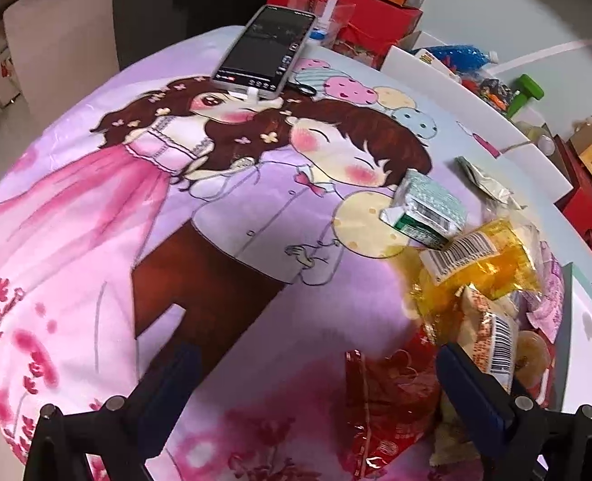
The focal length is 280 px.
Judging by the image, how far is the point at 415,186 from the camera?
0.201 meters

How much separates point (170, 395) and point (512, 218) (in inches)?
11.34

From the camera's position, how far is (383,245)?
0.196m

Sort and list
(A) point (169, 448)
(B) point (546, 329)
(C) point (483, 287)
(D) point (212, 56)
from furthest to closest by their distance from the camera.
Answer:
(D) point (212, 56) > (B) point (546, 329) > (C) point (483, 287) > (A) point (169, 448)

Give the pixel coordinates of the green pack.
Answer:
(426, 211)

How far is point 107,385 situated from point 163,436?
0.303 ft

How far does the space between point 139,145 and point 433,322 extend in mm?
264

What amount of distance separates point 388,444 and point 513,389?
9.0 cm

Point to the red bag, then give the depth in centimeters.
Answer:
(386, 411), 10.7 centimeters

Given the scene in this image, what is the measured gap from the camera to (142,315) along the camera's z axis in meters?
0.145

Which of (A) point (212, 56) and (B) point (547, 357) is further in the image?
(A) point (212, 56)

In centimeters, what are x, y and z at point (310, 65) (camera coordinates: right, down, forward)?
(1.4, -23.3, 31.6)

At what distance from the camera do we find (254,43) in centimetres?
26.3

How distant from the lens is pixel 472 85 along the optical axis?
1.461 ft

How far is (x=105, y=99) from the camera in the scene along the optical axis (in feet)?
0.732

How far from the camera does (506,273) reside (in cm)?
14.6

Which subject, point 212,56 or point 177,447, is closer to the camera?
point 177,447

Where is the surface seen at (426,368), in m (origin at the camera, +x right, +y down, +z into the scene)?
(0.074, 0.072, 0.134)

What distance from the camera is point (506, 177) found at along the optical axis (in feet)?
0.976
